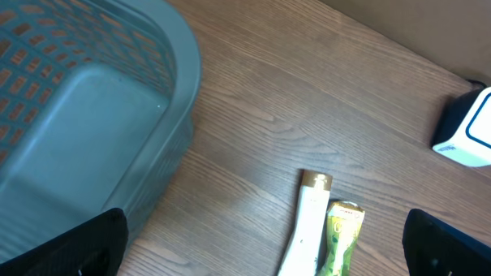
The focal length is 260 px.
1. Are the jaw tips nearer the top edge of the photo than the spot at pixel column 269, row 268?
yes
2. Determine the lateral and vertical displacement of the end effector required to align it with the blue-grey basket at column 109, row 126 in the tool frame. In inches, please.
left 10.1 inches / down 4.5 inches
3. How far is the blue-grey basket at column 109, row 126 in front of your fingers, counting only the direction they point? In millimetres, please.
approximately 328 millimetres
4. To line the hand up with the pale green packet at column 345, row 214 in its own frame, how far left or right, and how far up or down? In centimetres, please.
right 13.4 centimetres / down 23.2 centimetres
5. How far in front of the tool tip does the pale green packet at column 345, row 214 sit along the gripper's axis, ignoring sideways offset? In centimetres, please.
approximately 24.7 centimetres
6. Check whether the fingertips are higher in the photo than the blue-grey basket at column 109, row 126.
no
